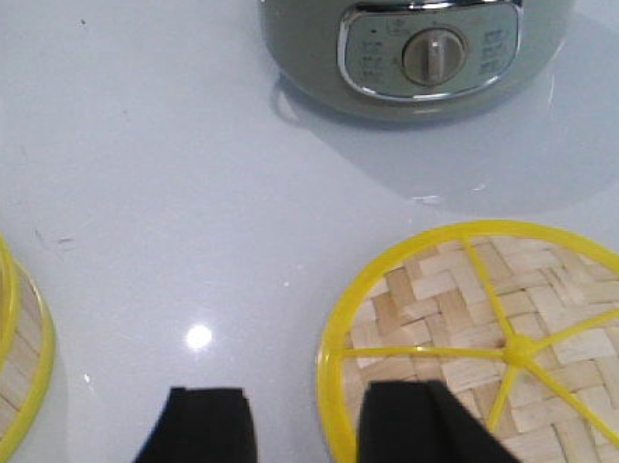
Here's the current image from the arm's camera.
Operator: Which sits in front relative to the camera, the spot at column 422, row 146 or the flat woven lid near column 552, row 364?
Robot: The flat woven lid near column 552, row 364.
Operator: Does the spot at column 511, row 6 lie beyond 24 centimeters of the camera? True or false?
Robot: True.
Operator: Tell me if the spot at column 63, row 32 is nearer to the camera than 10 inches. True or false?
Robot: False.
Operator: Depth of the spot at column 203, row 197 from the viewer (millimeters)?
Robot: 514 millimeters.
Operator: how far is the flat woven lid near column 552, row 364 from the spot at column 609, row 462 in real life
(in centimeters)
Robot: 5 centimeters.
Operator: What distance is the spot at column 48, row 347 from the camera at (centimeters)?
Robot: 43 centimeters.
